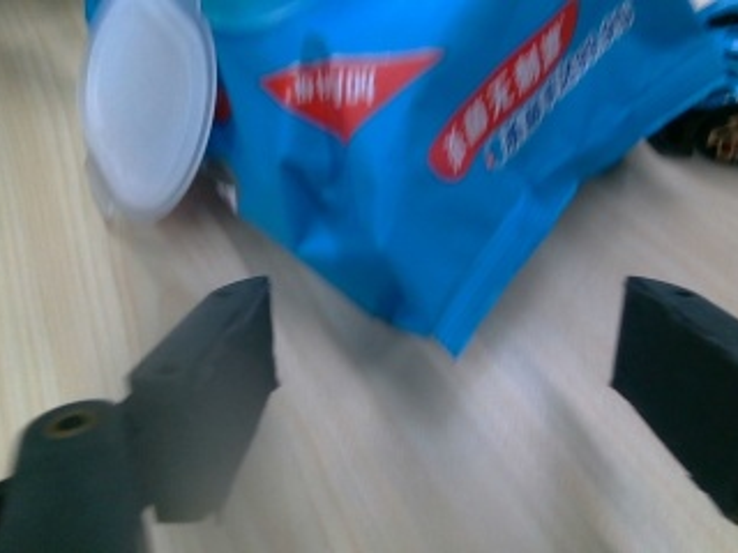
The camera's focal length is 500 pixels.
Would you say pixel column 397, row 510 is behind pixel column 702, row 155, depth-wise, from the camera's view? (Y/N)
N

I'm wondering how far pixel column 540, row 365 is from pixel column 566, row 256.
3.6cm

In this picture, how far from the camera is pixel column 420, row 385?
13.0cm

Pixel column 540, row 365 — depth?
12.8cm

Quick one: depth of pixel column 566, row 256?
14.4cm

Pixel column 432, row 229 — depth?
10.9cm

Checking: how far is pixel column 586, row 268 from my camera right now?
14.1cm

Estimate the distance that separates pixel column 432, row 229 and pixel column 702, row 155.
11.0cm

